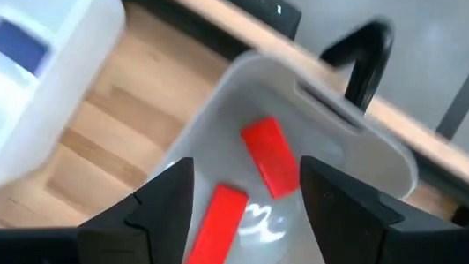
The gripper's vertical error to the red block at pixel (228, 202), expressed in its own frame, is 9.3 centimetres down.
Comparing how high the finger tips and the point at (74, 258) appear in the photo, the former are higher.
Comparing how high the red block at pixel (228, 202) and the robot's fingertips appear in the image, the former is lower.
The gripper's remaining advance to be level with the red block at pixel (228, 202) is 10.4 centimetres.
